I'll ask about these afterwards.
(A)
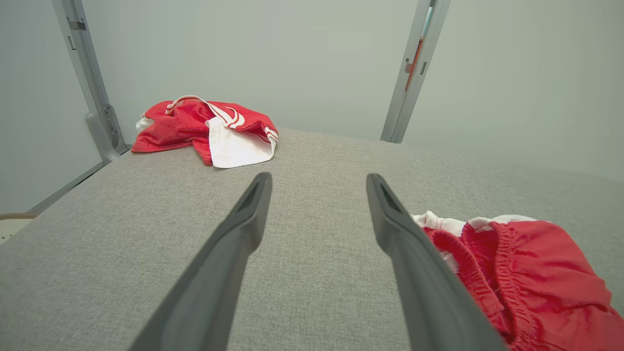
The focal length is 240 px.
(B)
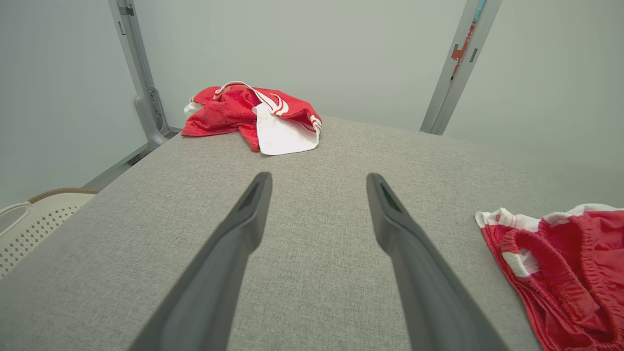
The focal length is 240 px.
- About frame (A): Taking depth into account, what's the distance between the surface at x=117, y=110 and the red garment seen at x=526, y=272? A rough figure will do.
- That's roughly 113 cm.
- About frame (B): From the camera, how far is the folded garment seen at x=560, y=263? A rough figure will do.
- 18 cm or so.
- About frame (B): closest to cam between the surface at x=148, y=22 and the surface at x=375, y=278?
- The surface at x=375, y=278, by the look of it.
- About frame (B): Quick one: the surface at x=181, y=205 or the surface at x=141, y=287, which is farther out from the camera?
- The surface at x=181, y=205, I'd say.
